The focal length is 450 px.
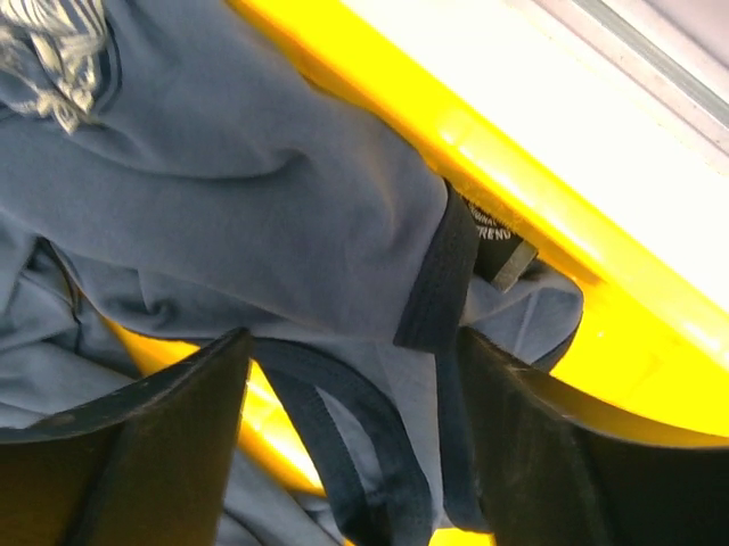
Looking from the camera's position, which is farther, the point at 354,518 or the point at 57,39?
the point at 354,518

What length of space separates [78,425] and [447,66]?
0.469 feet

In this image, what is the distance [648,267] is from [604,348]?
0.278 feet

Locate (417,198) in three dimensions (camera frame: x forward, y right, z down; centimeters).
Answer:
(11.5, 1.4, -2.0)

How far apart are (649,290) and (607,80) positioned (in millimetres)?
87

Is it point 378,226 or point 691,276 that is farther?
point 691,276

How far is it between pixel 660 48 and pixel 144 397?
18.4 centimetres

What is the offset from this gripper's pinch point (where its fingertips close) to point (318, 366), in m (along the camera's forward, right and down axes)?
(0.016, -0.013, 0.013)

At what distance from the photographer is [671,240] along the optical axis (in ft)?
0.53

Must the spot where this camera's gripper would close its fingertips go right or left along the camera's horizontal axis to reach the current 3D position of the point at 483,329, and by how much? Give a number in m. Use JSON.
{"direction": "right", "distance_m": 0.045}

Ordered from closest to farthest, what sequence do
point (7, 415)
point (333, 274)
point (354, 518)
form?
1. point (333, 274)
2. point (7, 415)
3. point (354, 518)

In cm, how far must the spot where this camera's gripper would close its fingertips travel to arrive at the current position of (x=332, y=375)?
2.7

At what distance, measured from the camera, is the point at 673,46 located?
14.7cm

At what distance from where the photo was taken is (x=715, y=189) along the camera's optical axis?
0.16 meters

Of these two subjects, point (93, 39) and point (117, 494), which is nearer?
point (117, 494)

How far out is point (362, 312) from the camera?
0.12m

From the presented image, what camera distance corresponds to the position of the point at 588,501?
0.06m

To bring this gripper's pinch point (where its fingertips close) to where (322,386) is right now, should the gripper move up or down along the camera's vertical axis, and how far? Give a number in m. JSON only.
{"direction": "down", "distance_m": 0.022}

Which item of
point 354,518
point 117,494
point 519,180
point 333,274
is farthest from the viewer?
point 354,518

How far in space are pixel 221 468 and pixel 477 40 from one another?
151 mm

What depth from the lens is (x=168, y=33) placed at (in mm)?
97

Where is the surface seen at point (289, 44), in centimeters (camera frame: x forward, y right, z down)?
(9.8, -1.6, -5.1)

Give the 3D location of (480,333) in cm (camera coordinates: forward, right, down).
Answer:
(14.1, 3.6, 1.8)

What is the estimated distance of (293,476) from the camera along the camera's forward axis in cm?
18.4

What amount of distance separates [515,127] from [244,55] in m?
0.10

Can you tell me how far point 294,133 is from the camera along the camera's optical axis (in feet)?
0.33

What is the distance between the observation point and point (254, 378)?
0.570ft
